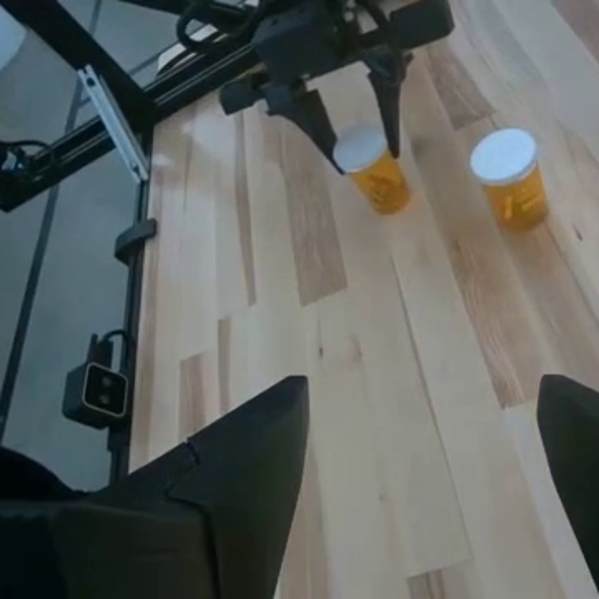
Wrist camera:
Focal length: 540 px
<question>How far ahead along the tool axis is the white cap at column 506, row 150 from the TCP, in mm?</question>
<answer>Approx. 284 mm.</answer>
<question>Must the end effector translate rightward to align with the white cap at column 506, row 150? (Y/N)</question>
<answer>Y.</answer>
